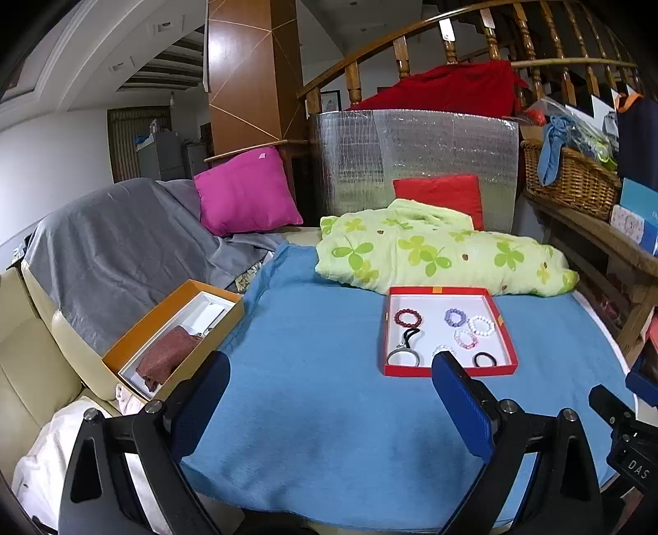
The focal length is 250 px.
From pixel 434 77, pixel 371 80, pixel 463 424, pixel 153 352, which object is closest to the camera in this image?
pixel 463 424

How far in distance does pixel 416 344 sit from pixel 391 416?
0.569 ft

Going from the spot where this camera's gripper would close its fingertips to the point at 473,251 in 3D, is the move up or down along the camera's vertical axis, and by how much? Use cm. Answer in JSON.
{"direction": "up", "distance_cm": 12.0}

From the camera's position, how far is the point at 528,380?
1.115ft

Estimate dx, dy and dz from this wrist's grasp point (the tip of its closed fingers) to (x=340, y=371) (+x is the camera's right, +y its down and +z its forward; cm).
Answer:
(2.2, 13.0, 31.9)

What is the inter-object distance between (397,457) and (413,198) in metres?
1.032

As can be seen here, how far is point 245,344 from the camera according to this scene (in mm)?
539

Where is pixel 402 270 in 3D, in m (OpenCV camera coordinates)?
(0.195, -0.032, 0.644)

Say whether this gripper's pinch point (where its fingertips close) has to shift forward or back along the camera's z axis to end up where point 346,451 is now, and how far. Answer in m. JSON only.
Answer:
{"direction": "forward", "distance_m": 0.183}

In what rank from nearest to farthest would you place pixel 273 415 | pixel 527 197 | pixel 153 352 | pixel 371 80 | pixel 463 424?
pixel 463 424, pixel 273 415, pixel 153 352, pixel 527 197, pixel 371 80

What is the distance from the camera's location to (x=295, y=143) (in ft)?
3.336

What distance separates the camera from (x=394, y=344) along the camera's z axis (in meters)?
0.493

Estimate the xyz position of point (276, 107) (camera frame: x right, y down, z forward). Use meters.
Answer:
(-0.219, -0.743, 0.867)

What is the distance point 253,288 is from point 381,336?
1.307 ft

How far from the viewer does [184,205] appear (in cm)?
85.3

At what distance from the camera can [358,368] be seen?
45.1cm

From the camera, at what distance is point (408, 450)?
299 millimetres

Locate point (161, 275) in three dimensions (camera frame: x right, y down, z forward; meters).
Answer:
(-0.488, -0.019, 0.618)

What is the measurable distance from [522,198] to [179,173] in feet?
14.840

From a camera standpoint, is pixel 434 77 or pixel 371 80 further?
pixel 371 80

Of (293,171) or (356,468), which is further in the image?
(293,171)

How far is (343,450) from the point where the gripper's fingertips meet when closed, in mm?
284

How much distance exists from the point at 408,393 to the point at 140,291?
67.1 cm

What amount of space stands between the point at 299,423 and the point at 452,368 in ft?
1.130

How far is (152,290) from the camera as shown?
56.4 centimetres

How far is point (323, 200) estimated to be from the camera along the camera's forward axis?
123.6 cm

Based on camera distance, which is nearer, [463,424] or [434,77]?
[463,424]
